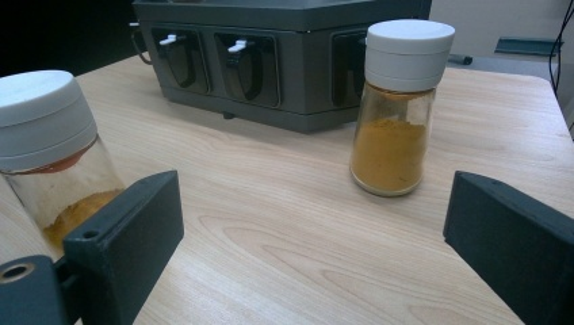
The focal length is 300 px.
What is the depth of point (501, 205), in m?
0.07
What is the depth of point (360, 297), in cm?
19.7
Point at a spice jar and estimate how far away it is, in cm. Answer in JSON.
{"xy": [409, 44], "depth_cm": 19.3}
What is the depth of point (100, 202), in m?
0.18
